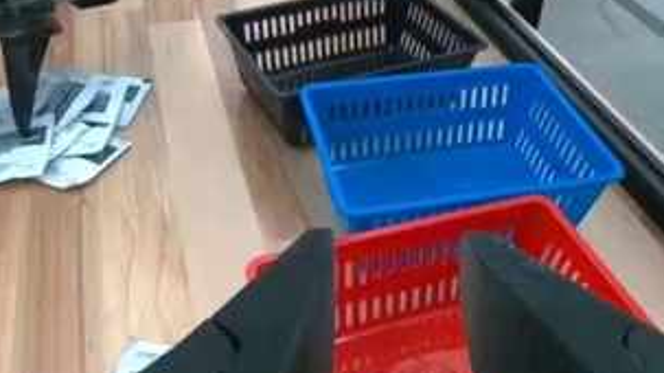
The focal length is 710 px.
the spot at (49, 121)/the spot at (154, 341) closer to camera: the spot at (154, 341)
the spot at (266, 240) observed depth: 40.2 centimeters
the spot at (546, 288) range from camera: 8.5 centimeters
